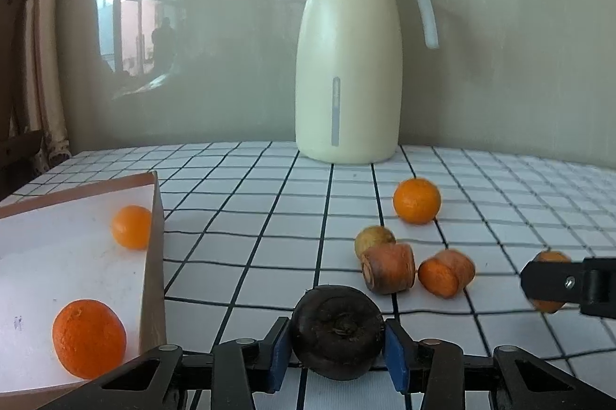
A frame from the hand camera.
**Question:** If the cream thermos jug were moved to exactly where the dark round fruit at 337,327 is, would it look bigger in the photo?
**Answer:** yes

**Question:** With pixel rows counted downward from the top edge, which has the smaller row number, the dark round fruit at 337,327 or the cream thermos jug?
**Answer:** the cream thermos jug

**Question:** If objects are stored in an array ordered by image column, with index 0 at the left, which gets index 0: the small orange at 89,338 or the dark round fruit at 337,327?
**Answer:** the small orange

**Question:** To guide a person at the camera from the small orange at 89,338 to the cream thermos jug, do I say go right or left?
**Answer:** right

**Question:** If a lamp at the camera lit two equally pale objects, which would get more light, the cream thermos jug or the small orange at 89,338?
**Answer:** the small orange

